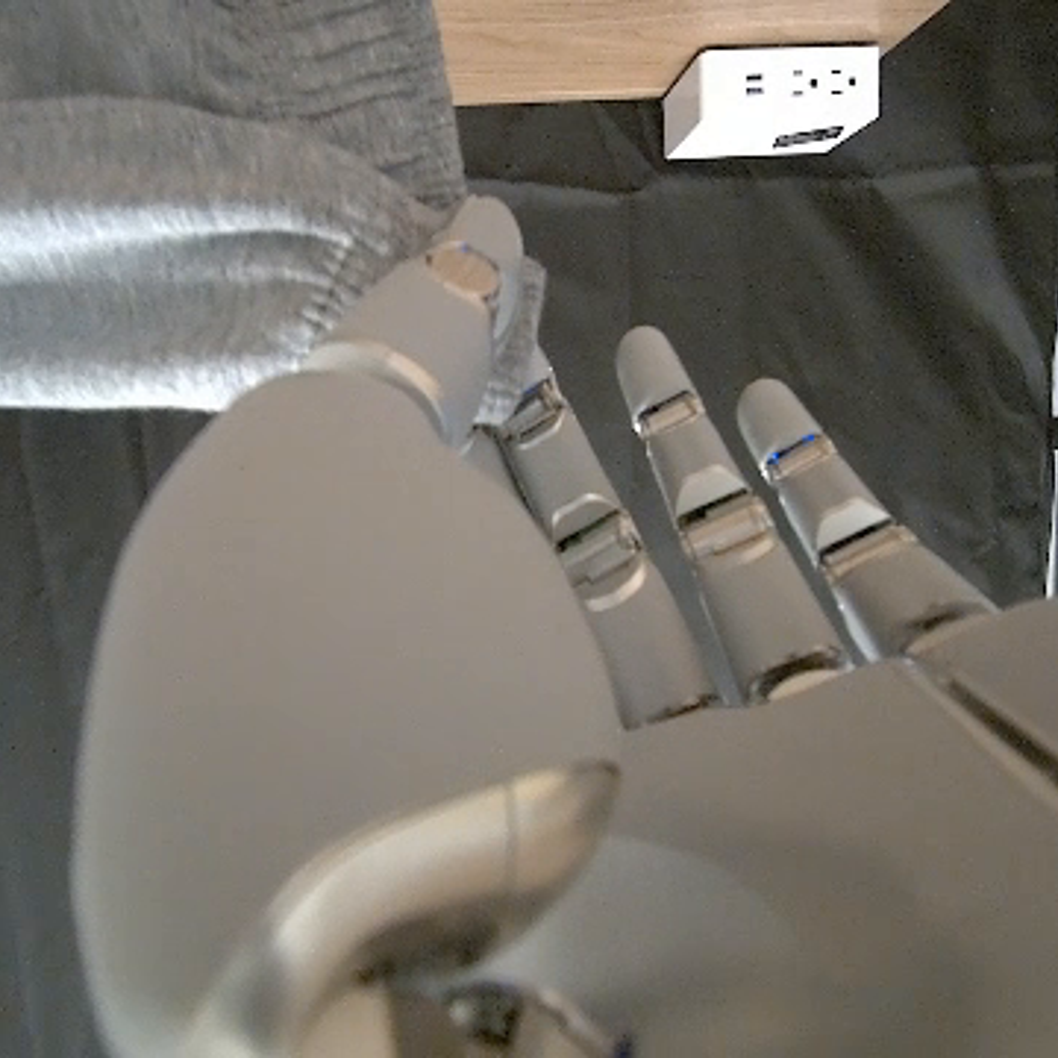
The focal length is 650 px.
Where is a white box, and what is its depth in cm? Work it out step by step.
Location: (771, 98)
Endpoints: (662, 105), (879, 100)
Span in the image = √((879 − 662)² + (105 − 100)²) = 217 px
Physical span ≈ 15.5 cm
Distance = focal length × physical span ÷ span in the image = 650 × 15.5 ÷ 217 = 46.4 cm
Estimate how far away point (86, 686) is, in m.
0.524
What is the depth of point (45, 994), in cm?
55.4
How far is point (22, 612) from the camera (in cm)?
51.2
